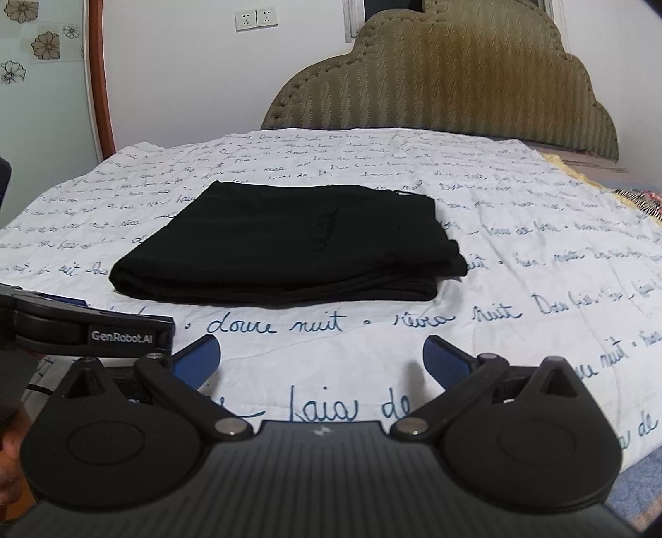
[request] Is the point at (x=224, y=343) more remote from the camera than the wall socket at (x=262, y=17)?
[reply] no
